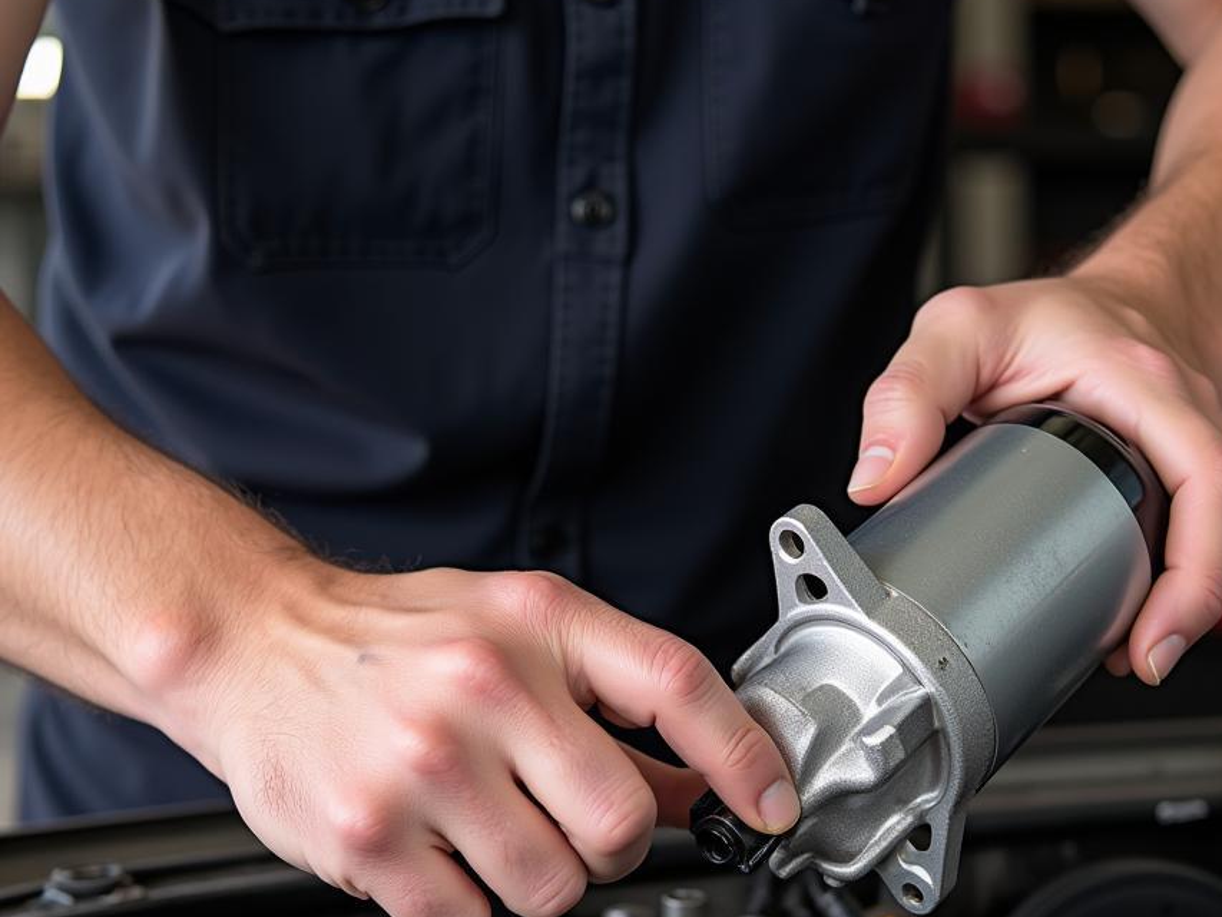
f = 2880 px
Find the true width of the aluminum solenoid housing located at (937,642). 3.9 in.
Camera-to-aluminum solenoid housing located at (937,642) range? 32.9 in.
